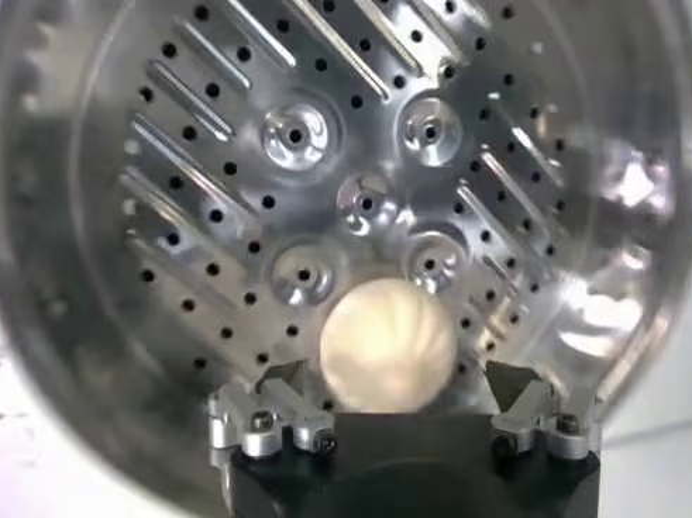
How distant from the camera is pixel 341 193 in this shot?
0.814 ft

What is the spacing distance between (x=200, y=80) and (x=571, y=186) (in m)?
0.212

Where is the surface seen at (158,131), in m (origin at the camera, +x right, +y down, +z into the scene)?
(-0.088, -0.060, 0.225)

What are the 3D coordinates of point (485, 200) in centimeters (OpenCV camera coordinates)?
(8.1, -3.4, 26.3)

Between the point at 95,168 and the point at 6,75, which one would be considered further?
the point at 95,168

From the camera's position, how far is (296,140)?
9.45 inches

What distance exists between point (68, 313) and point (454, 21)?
0.232 metres

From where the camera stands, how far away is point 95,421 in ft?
0.614

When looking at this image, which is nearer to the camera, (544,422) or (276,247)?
(544,422)

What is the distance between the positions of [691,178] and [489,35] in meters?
0.124

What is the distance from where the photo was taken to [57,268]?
203mm

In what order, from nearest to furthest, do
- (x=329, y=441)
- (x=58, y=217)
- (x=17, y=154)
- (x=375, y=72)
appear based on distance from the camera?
(x=329, y=441), (x=17, y=154), (x=58, y=217), (x=375, y=72)

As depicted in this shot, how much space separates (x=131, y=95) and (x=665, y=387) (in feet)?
1.979

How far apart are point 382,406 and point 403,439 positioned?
3.15 inches

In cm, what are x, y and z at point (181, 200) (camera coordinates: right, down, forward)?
(-8.1, -2.9, 23.3)

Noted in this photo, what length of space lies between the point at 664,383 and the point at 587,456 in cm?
48.1

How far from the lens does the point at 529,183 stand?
0.265 m

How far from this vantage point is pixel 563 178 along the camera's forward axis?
0.266 metres

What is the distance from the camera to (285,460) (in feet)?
0.462

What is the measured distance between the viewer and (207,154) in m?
0.231

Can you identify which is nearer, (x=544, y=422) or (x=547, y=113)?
(x=544, y=422)

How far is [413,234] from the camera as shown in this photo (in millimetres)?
260

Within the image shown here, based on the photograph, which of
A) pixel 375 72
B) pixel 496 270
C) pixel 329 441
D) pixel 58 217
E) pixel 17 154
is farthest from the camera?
pixel 496 270
